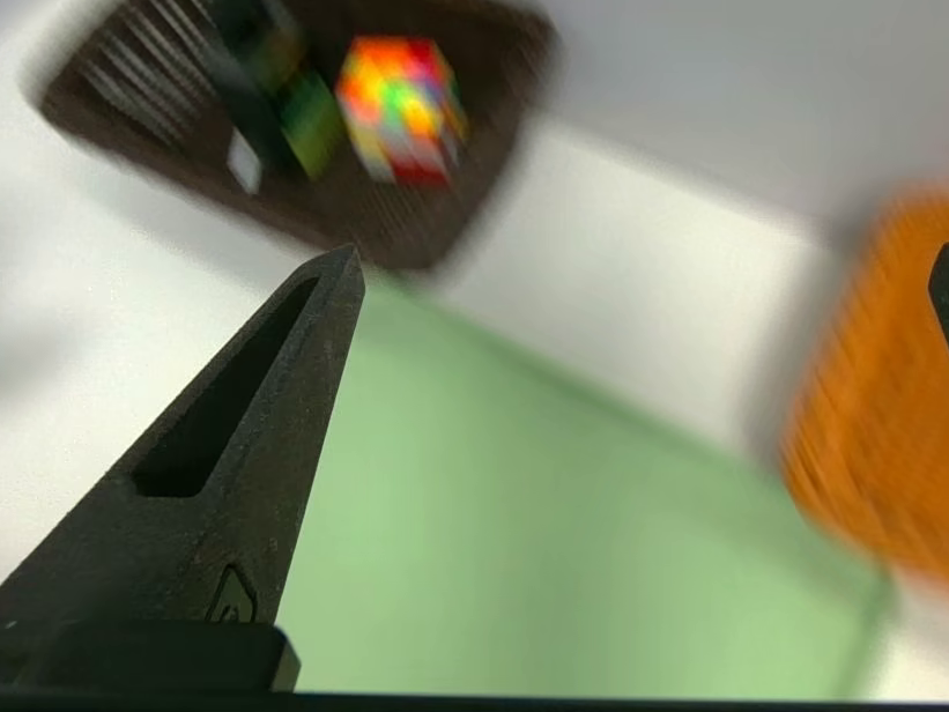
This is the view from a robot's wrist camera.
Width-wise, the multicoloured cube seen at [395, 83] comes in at 78 millimetres.
